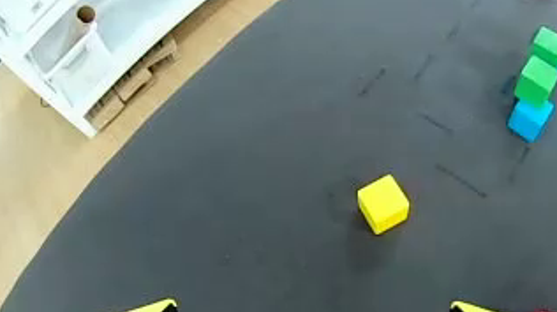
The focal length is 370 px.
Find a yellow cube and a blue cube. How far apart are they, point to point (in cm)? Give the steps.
Yellow cube: pixel (383, 200), depth ≈ 27.7 cm
Blue cube: pixel (527, 120), depth ≈ 28.6 cm
Offset in the image plane ≈ 15.2 cm
Depth offset = 28.6 - 27.7 = 0.9 cm
Distance = sqrt(offset in the image plane^2 + depth offset^2) = sqrt(15.2^2 + 0.9^2) = 15.2 cm
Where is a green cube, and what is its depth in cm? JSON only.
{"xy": [538, 76], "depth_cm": 26.4}
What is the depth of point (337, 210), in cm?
31.2
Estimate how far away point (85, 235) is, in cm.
35.0
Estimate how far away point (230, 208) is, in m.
0.332
